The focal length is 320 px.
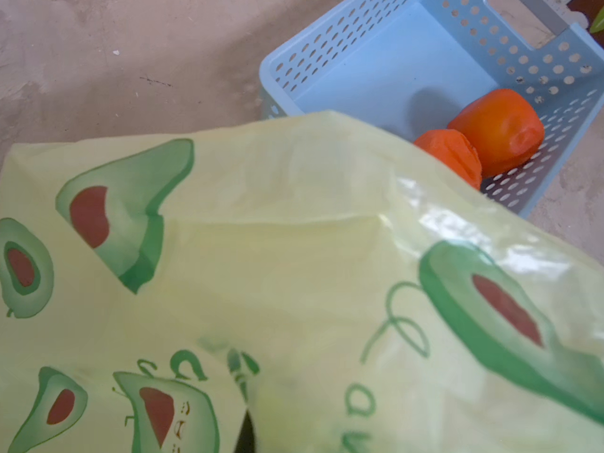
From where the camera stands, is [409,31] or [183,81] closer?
[183,81]

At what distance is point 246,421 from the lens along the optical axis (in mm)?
78

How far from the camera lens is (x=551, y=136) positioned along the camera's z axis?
320 mm

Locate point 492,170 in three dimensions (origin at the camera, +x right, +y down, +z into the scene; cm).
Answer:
(17.5, -5.0, 31.3)

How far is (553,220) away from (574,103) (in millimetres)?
115

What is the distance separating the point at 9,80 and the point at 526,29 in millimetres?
601

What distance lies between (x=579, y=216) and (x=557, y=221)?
32mm

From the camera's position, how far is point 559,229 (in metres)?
0.38

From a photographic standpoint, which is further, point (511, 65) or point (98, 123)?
point (511, 65)

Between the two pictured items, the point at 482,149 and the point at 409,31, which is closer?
the point at 482,149

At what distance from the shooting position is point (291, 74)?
0.887 ft

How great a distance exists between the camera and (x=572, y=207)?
38.8 centimetres

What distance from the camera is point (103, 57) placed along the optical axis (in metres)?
0.28

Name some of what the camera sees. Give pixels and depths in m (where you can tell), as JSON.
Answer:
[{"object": "light-blue basket", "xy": [387, 72], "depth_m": 0.360}, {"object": "film", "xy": [264, 274]}]

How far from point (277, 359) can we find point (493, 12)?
0.43 m

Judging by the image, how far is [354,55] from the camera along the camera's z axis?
13.90 inches

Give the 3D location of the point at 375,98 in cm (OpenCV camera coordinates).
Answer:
(7.8, -13.0, 34.7)

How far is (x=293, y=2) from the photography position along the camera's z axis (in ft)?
1.16
